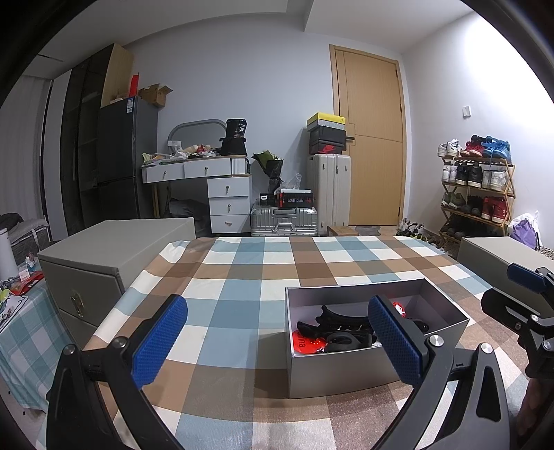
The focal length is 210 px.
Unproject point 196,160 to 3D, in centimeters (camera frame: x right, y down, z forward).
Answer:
(-63.7, -60.3, 152.6)

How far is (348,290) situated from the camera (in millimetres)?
222

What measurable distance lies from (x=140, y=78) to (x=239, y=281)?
2756 mm

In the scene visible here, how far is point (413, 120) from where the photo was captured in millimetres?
1840

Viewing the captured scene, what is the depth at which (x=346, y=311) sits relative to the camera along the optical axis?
0.229 m

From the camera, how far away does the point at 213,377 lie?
168 millimetres

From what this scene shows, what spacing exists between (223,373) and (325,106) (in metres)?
2.311

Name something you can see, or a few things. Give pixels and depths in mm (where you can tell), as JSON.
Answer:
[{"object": "open grey box", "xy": [353, 372], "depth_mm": 138}, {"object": "checked cloth", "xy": [21, 332]}]

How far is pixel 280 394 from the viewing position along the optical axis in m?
0.154

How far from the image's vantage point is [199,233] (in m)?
1.800

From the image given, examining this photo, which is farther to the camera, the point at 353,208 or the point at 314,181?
the point at 353,208

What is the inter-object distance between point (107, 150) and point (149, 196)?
0.656 metres

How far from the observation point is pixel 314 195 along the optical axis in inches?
68.23

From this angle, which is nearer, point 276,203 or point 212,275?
point 212,275

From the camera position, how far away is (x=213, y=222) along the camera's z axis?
172.6cm

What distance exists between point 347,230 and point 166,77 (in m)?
2.472

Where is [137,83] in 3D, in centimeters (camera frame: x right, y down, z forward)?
(-149.5, -163.3, 144.8)

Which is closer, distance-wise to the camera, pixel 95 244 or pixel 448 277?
pixel 448 277
